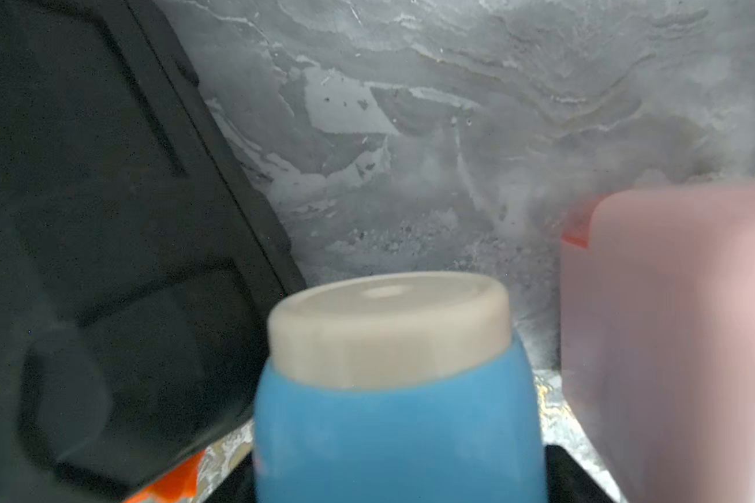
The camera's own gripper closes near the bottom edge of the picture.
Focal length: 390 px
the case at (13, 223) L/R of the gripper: left
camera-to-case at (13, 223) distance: 6.5 centimetres
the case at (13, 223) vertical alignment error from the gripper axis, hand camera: up: 6.3 centimetres
